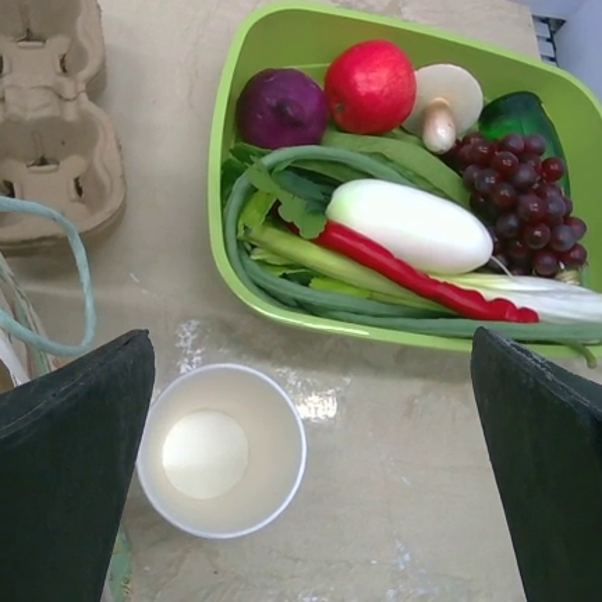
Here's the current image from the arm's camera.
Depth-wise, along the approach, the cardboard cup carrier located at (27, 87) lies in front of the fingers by 25 centimetres.
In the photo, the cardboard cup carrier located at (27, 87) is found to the left of the gripper.
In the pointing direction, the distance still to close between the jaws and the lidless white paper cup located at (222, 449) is 7 centimetres.
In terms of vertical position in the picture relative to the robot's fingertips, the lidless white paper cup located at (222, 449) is further down.
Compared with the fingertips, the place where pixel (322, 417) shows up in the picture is lower.
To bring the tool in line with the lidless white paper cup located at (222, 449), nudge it left.
